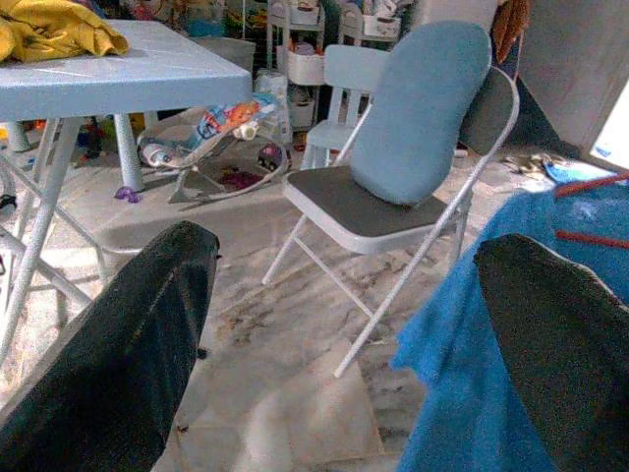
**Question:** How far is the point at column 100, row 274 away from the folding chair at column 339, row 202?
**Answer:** about 795 mm

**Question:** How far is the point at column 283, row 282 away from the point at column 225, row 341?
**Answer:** about 287 mm

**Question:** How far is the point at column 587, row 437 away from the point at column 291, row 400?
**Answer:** about 967 mm

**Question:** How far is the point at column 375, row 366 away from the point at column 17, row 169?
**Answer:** about 997 mm

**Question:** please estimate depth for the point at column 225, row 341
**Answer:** about 1082 mm

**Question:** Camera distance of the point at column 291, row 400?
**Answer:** about 957 mm

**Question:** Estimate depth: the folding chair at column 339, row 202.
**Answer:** about 972 mm

